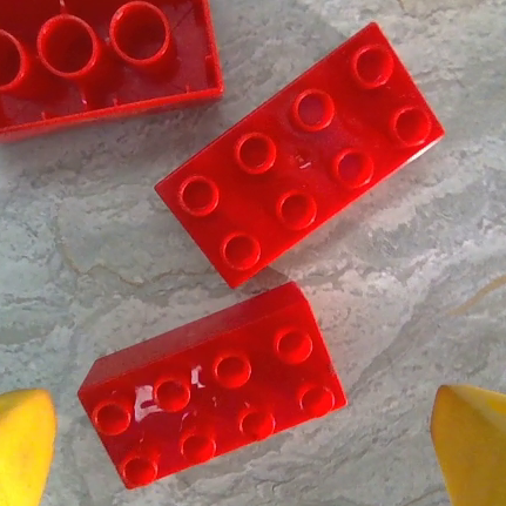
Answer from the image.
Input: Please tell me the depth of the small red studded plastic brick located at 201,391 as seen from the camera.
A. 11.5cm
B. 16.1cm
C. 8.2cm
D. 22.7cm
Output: A
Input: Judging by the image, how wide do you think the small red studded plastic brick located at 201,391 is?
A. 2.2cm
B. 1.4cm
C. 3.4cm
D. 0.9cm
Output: C
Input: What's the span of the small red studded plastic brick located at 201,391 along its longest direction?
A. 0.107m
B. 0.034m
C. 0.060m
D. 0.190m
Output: C
